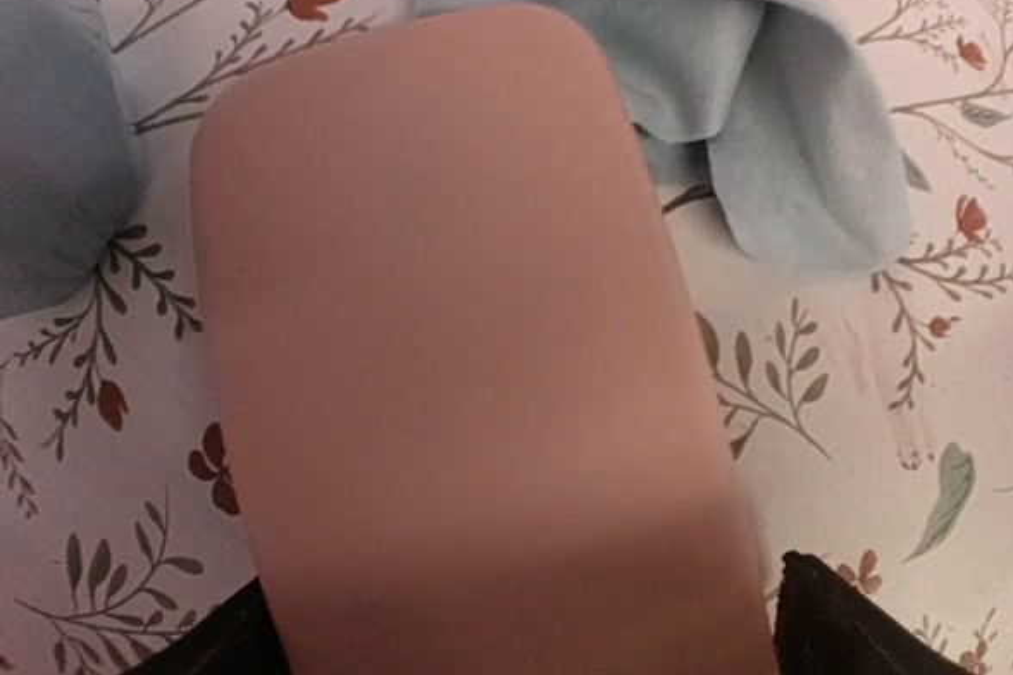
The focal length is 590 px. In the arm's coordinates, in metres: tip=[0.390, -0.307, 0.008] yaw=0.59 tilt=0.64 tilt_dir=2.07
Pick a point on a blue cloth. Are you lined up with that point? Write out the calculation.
Blue cloth: at (736, 64)
Where the gripper would land if it went straight down: (548, 593)
Error right in the image ≈ 0.037 m
Error up in the image ≈ 0.097 m
Image right, in the arm's axes = (cos(yaw), sin(yaw)) = (cos(0.59), sin(0.59)) = (0.831, 0.556)
Image up, in the arm's axes = (-sin(yaw), cos(yaw)) = (-0.556, 0.831)
Move = error right × image right + error up × image up = 0.037 × (0.831, 0.556) + 0.097 × (-0.556, 0.831) = (-0.023, 0.101) m
Target = tip + move = (0.390, -0.307) + (-0.023, 0.101) = (0.367, -0.206) m
Length of the move = √((-0.023)² + 0.101²) = 0.104 m
Lined up (within 0.02 m)? 0.104 ≥ 0.02, so no
